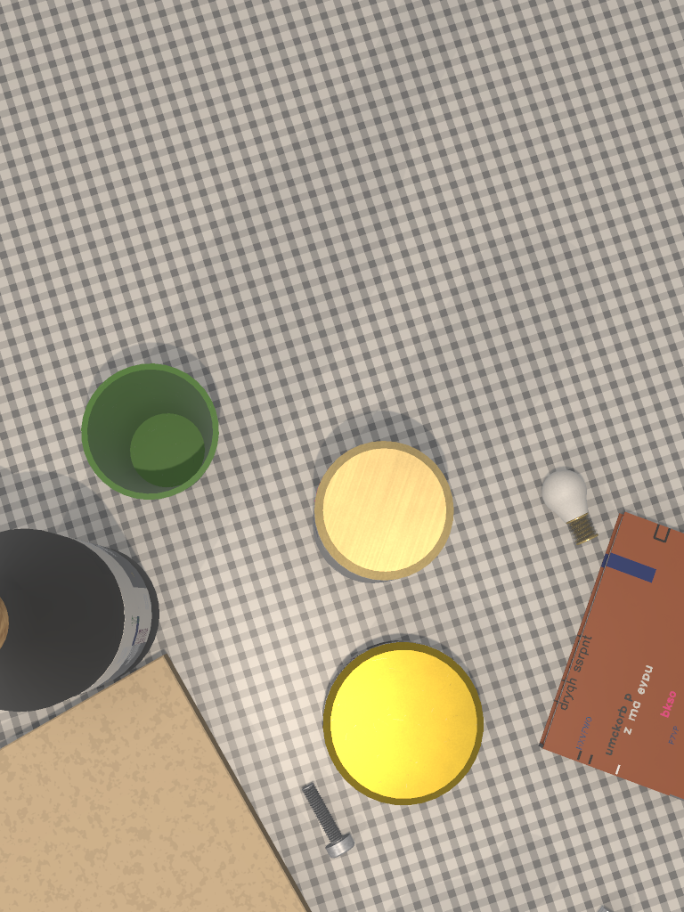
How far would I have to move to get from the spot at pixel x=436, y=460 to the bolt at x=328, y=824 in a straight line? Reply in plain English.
Estimated: 20.7 cm.
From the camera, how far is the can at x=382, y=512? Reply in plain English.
Maybe 65.1 cm.
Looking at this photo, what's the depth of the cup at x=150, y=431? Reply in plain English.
I'd say 77.0 cm.
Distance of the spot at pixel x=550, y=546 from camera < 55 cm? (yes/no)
no
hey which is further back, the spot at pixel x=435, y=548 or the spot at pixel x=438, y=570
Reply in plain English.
The spot at pixel x=438, y=570 is the farther one.
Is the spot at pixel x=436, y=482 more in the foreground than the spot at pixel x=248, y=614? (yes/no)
yes
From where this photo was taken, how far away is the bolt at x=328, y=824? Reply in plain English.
74.5 cm or so.
